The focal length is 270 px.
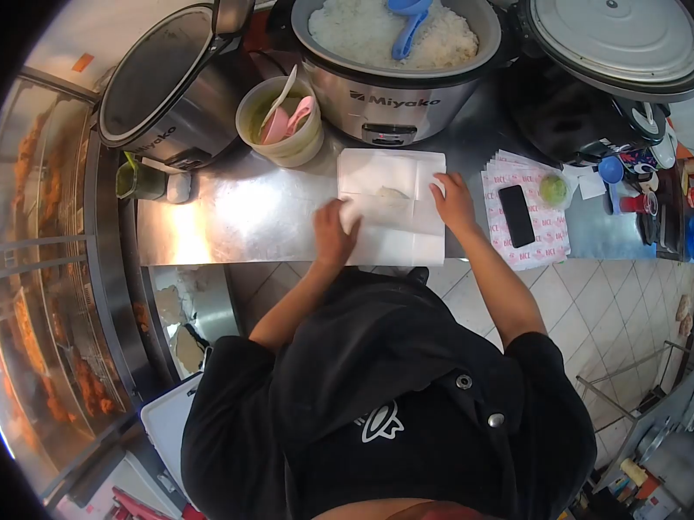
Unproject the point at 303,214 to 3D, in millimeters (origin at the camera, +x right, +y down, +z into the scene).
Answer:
(-109, -112, 652)

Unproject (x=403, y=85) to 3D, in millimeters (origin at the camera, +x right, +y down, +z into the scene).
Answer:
(74, -259, 325)

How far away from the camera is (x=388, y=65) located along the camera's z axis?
0.384 metres

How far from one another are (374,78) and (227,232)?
541mm

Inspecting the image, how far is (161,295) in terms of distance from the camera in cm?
150.9

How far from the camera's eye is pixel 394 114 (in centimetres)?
52.1

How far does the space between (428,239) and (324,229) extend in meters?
0.254

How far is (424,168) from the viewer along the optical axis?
1.991 ft

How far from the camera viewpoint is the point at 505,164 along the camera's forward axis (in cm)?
59.3

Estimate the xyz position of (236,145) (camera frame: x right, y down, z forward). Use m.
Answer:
(-0.315, -0.317, 0.651)

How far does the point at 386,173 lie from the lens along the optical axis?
62.5cm

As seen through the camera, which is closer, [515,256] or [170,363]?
[515,256]

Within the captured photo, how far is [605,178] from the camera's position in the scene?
540 millimetres

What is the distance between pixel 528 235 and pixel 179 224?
1.003 m

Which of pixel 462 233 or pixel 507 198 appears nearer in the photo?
pixel 462 233

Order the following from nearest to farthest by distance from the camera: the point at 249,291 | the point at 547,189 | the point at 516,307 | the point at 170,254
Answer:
the point at 516,307
the point at 547,189
the point at 170,254
the point at 249,291

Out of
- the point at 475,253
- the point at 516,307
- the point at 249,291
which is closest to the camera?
the point at 516,307

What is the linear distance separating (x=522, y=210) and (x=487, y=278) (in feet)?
1.042

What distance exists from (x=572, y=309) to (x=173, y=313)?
280.2 cm

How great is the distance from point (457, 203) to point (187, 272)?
1488 millimetres

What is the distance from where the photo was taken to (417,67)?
371 mm

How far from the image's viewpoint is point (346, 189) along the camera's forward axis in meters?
0.629

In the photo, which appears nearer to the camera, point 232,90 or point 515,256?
point 232,90
